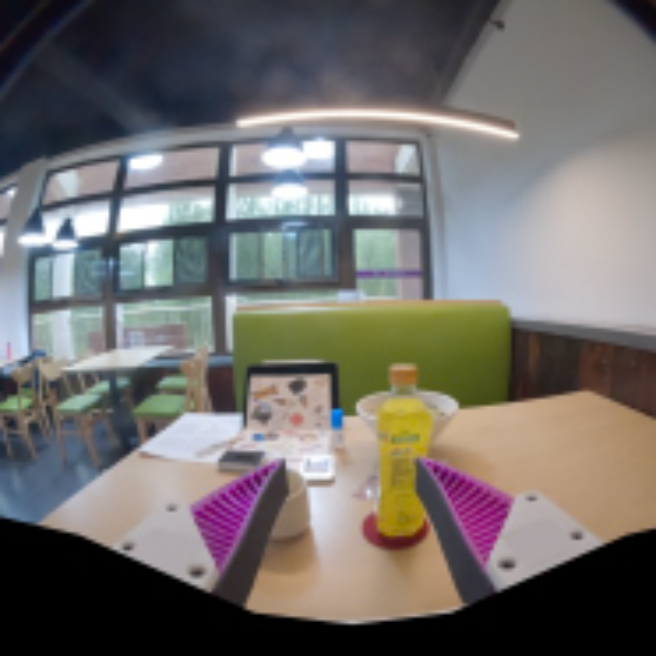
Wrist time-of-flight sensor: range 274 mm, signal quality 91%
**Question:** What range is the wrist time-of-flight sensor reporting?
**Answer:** 274 mm

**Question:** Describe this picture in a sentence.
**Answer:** A gripper with purple ribbed fingers reaches over a café-style table holding a drink bottle, a bowl, a cup, papers and other small items, with a green bench and large windows behind.

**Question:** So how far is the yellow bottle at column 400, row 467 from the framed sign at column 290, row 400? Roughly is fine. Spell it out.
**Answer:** Forty-nine centimetres.

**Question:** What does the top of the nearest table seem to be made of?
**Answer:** It seems to be made of light-coloured wood.

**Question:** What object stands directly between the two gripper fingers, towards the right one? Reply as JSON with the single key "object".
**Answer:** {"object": "bottle of yellow liquid"}

